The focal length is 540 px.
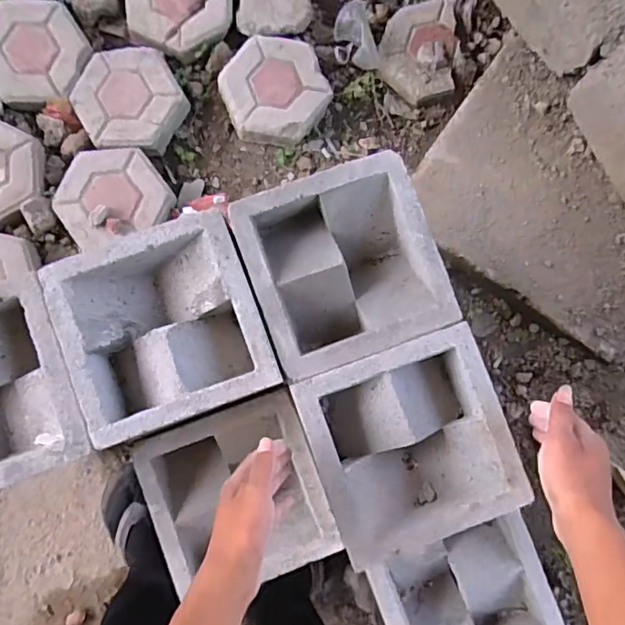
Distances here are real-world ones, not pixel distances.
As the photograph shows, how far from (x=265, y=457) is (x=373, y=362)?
0.150 m

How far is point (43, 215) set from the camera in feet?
3.331

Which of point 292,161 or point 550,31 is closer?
point 550,31

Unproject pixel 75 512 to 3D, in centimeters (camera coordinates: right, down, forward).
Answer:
(-43.7, 37.0, 98.8)

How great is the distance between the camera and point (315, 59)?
1069mm

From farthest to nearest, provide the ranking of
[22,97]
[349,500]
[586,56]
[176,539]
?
[22,97]
[586,56]
[176,539]
[349,500]

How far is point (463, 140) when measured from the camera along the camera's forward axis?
3.254 ft

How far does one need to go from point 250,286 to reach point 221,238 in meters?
0.059

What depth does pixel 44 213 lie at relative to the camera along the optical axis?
1.015m

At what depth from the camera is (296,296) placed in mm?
579

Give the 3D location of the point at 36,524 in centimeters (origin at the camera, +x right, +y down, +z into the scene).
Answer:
(-50.2, 38.7, 97.5)

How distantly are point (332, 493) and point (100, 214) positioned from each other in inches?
27.75

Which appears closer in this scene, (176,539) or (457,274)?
(176,539)

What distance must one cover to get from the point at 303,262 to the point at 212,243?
9.8 centimetres

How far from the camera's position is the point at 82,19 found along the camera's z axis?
108.3cm

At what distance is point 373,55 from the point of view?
110.1cm

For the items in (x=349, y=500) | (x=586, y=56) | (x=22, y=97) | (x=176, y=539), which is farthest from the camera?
(x=22, y=97)

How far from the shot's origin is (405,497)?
1.964ft

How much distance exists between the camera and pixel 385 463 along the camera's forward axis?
23.31 inches

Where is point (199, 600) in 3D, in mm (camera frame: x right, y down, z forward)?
(-83, 211, 392)

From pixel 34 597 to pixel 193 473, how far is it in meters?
0.567

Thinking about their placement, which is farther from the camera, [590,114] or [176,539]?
[590,114]

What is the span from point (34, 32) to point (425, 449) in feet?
3.499
